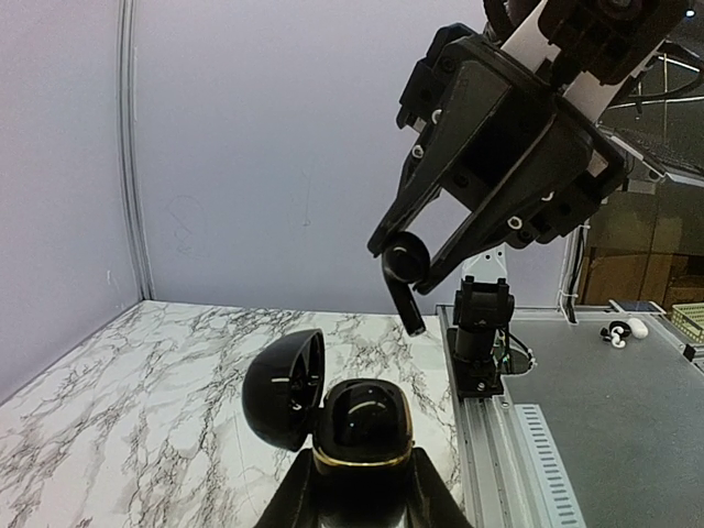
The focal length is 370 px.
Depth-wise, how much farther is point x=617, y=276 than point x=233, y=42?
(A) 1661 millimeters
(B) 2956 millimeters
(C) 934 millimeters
A
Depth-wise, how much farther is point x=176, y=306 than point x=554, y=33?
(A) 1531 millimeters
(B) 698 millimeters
B
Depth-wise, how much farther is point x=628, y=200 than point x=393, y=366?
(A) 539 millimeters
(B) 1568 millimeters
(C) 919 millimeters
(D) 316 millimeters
B
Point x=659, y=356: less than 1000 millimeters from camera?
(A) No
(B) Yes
B
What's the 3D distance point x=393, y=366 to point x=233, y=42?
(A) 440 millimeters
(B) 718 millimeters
B
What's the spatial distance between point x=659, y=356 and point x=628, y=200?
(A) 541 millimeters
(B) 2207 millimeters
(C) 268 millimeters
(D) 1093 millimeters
B
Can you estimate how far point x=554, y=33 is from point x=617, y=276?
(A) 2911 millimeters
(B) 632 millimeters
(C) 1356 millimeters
A
